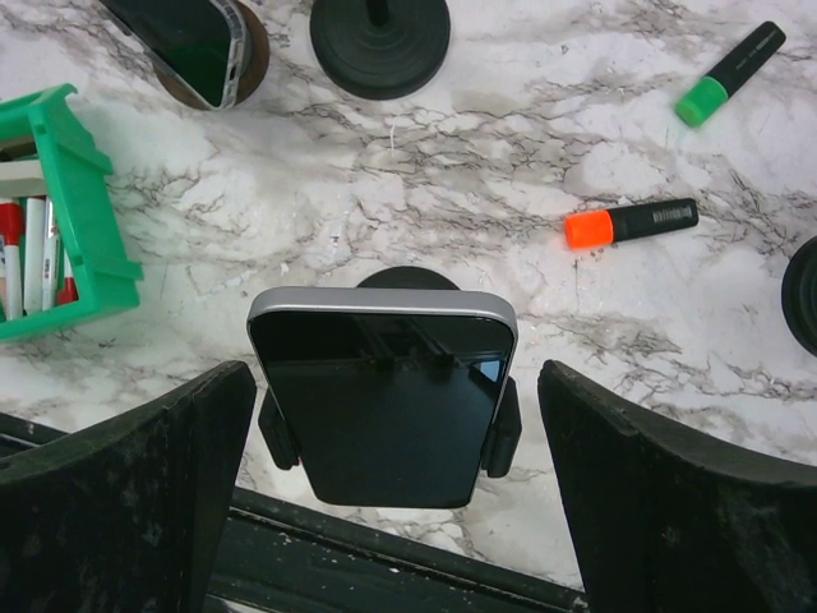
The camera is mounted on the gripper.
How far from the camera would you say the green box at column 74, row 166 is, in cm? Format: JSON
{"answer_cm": 35.0}
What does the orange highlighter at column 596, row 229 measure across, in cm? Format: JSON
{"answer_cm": 2.5}
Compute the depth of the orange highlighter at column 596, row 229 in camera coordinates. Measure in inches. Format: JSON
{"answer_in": 15.3}
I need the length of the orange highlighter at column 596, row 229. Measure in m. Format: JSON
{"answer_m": 0.108}
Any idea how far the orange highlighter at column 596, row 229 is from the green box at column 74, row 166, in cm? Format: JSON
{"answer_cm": 38.6}
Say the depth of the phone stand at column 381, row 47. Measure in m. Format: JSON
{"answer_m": 0.388}
